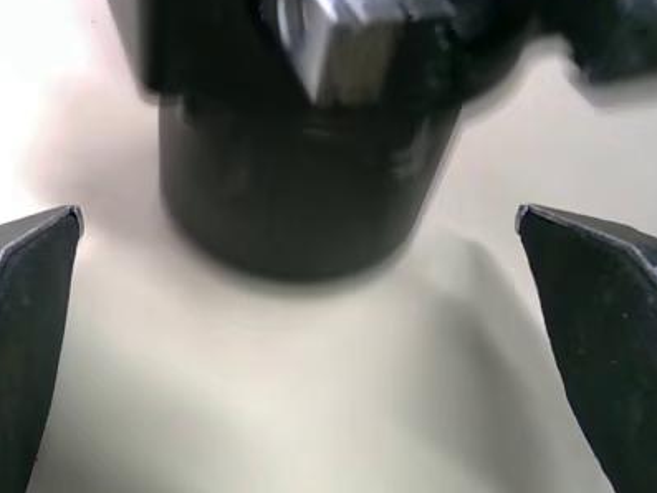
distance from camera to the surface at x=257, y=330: 4.1 inches
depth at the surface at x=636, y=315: 3.0 inches
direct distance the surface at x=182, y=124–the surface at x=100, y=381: 1.5 inches
